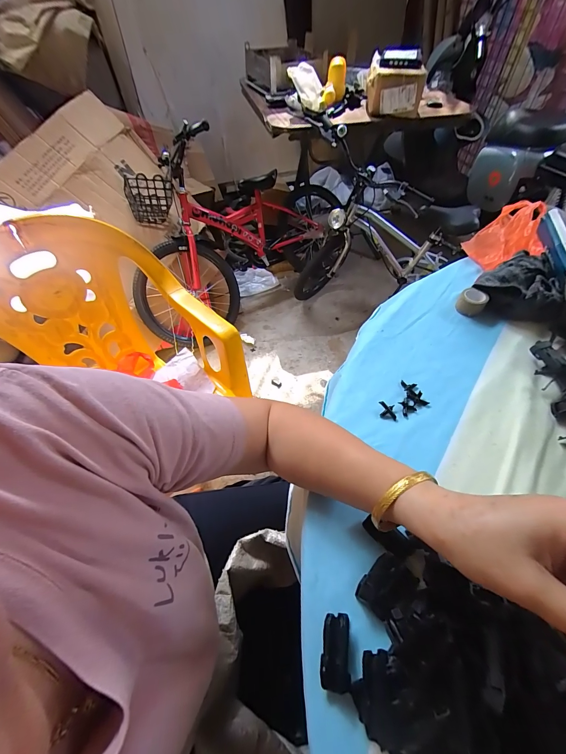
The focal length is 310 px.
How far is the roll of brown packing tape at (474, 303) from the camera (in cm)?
45.7
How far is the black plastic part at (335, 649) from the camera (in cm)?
24.2
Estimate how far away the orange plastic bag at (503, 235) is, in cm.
52.6
